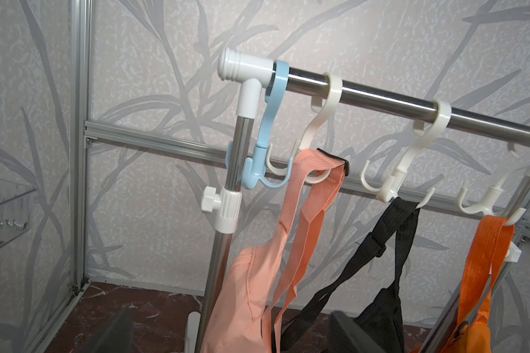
Within the frame, could more equal-width items be lined up side by side to the left of the black strap @ (401,215) than to its right?
Answer: yes
Would turning the camera to the left make the black strap @ (401,215) drift toward the edge of the frame?
Answer: yes
If grasping right here misses the white hook @ (389,190), was the gripper too far to the right or left in the camera view?
Answer: left
If you widened the canvas to add room next to the blue hook @ (254,167) on the side away from the white hook @ (389,190), which edge would you extend, left or right?
Answer: left
